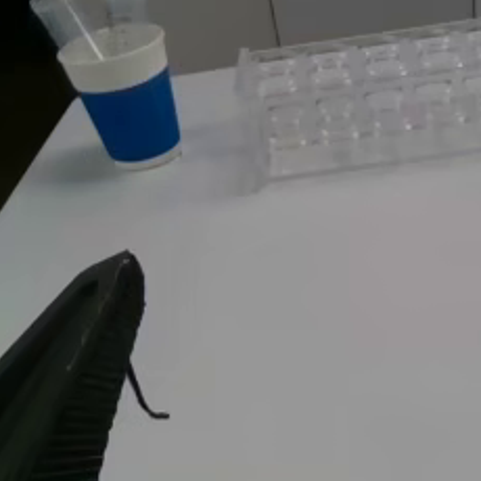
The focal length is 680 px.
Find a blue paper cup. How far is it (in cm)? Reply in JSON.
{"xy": [124, 84], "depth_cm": 48.0}
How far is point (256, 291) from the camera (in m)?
0.395
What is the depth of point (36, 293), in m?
0.423
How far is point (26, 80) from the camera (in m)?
3.011
